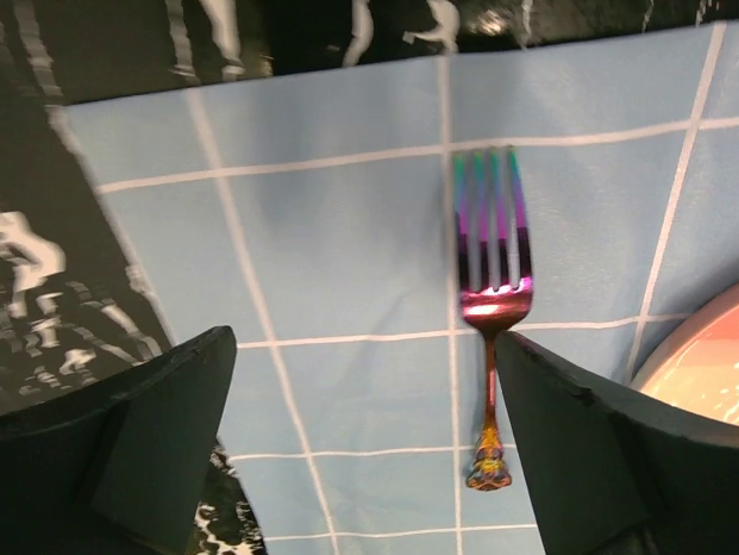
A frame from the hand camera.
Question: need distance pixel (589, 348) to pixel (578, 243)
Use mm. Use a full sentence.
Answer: As the crow flies, pixel (589, 348) to pixel (578, 243) is 56 millimeters.

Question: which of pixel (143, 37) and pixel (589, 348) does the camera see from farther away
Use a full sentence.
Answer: Of pixel (143, 37) and pixel (589, 348), the camera is farther from pixel (589, 348).

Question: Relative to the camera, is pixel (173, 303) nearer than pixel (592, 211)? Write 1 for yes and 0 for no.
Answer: 0

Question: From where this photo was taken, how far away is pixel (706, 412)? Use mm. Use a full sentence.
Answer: The distance from the camera to pixel (706, 412) comes out to 215 millimeters.

